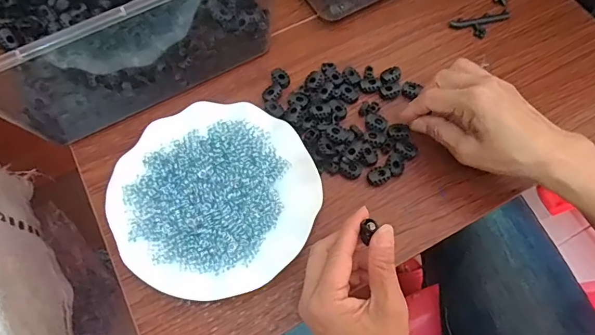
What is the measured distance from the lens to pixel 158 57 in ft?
1.379

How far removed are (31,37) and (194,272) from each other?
28.9cm

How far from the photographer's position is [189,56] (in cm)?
40.4

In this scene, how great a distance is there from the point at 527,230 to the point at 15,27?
0.608 metres

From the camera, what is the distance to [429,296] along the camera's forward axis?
58.1cm

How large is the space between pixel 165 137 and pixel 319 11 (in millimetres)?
220

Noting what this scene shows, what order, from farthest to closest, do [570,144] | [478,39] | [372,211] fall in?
[478,39] > [372,211] > [570,144]

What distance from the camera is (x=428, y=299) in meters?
0.579

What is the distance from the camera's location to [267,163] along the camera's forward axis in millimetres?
387

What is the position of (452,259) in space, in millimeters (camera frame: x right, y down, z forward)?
(192, 114, 513)

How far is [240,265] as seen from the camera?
357mm

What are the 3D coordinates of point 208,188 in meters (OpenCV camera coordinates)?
(-0.080, 0.019, 0.373)

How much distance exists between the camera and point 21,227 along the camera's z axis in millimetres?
493

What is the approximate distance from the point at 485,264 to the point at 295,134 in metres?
0.290

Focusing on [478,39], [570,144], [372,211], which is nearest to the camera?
[570,144]

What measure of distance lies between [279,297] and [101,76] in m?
0.276

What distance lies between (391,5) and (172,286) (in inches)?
15.50

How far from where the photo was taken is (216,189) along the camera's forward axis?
37.3cm

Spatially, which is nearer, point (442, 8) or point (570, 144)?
point (570, 144)

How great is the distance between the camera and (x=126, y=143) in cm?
43.8

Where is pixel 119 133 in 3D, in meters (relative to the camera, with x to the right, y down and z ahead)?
(-0.188, -0.036, 0.436)

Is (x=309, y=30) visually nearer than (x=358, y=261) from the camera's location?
No

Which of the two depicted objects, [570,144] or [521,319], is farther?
[521,319]
